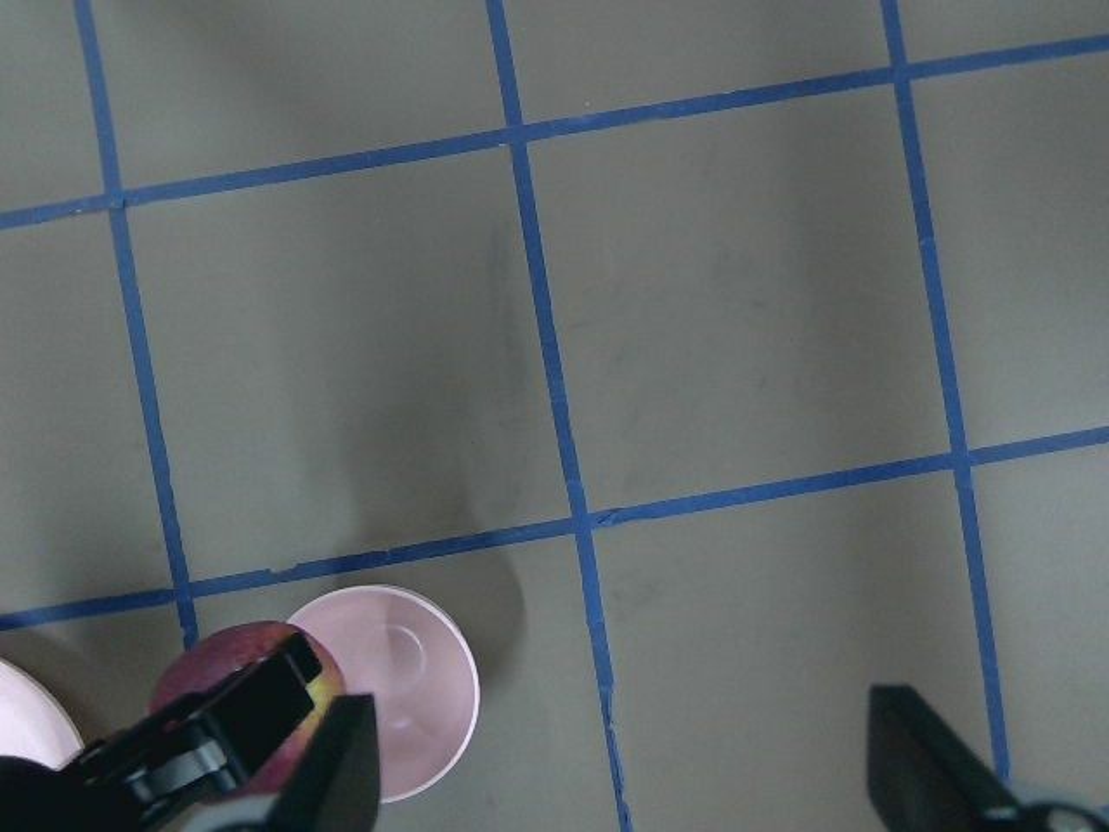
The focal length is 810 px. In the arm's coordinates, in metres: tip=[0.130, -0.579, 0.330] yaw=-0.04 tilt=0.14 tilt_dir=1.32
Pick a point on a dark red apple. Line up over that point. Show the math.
Dark red apple: pixel (239, 645)
Spot straight below the gripper: (568, 532)
Error right in the image ≈ -0.151 m
Error up in the image ≈ -0.033 m
Image right, in the arm's axes = (cos(yaw), sin(yaw)) = (cos(-0.04), sin(-0.04)) = (0.999, -0.040)
Image up, in the arm's axes = (-sin(yaw), cos(yaw)) = (0.040, 0.999)
Move = error right × image right + error up × image up = -0.151 × (0.999, -0.040) + (-0.033) × (0.040, 0.999) = (-0.152, -0.027) m
Target = tip + move = (0.130, -0.579) + (-0.152, -0.027) = (-0.022, -0.606) m
Distance to move = √((-0.152)² + (-0.027)²) = 0.154 m
Lined up before moving (within 0.02 m)? 0.154 ≥ 0.02, so no
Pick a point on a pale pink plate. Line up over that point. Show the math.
Pale pink plate: pixel (399, 649)
Spot straight below the gripper: (568, 532)
Error right in the image ≈ -0.103 m
Error up in the image ≈ -0.069 m
Image right, in the arm's axes = (cos(yaw), sin(yaw)) = (cos(-0.04), sin(-0.04)) = (0.999, -0.040)
Image up, in the arm's axes = (-sin(yaw), cos(yaw)) = (0.040, 0.999)
Move = error right × image right + error up × image up = -0.103 × (0.999, -0.040) + (-0.069) × (0.040, 0.999) = (-0.106, -0.065) m
Target = tip + move = (0.130, -0.579) + (-0.106, -0.065) = (0.024, -0.644) m
Distance to move = √((-0.106)² + (-0.065)²) = 0.124 m
Lined up before moving (within 0.02 m)? 0.124 ≥ 0.02, so no
